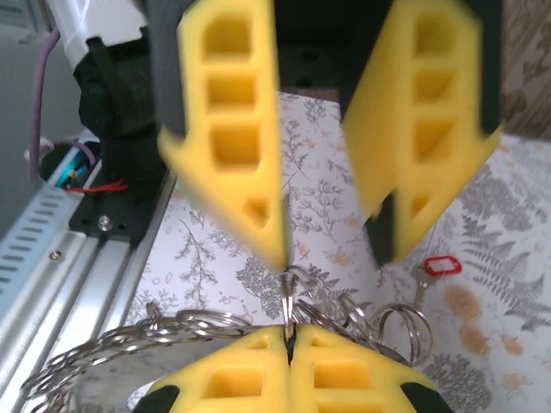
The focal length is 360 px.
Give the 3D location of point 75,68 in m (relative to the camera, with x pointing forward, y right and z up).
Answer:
(0.309, -0.173, 0.119)

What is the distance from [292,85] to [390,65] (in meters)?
0.060

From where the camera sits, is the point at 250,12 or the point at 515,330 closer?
the point at 250,12

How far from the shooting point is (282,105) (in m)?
0.566

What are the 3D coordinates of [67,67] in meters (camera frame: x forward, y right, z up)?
(0.541, -0.314, 0.210)

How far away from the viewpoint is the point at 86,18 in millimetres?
282

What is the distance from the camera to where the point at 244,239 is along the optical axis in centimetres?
8.1

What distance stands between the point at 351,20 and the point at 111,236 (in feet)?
1.011

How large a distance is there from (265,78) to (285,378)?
61 millimetres

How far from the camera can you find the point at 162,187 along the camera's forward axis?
0.405m

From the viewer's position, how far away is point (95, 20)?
0.939 feet

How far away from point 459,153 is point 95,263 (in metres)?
0.334

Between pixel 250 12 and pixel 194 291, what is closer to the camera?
pixel 250 12

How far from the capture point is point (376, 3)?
93 millimetres

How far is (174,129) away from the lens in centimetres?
7.7

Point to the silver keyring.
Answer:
(288,295)

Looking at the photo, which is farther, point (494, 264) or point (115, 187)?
point (494, 264)

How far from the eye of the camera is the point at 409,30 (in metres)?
0.079
